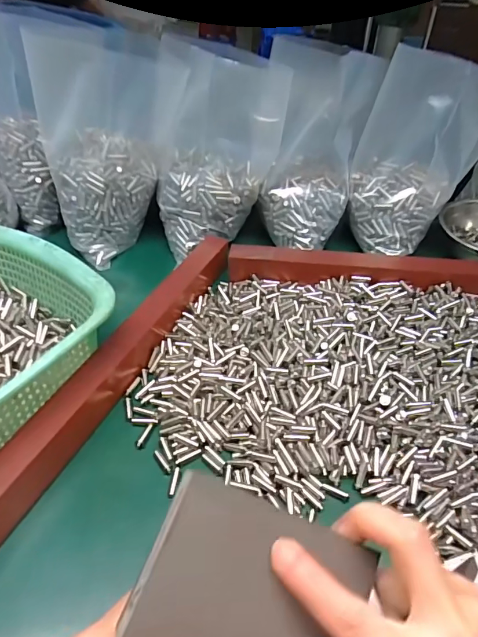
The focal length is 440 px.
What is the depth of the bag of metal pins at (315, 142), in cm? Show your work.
Opposite edges: (334, 44), (275, 245)
Physical size ~ 23.9 cm
Size in pixels = sqrt((334 - 275)**2 + (245 - 44)**2) = 209 px
Depth = focal length * physical size / size in pixels = 440 * 23.9 / 209 = 50.3 cm
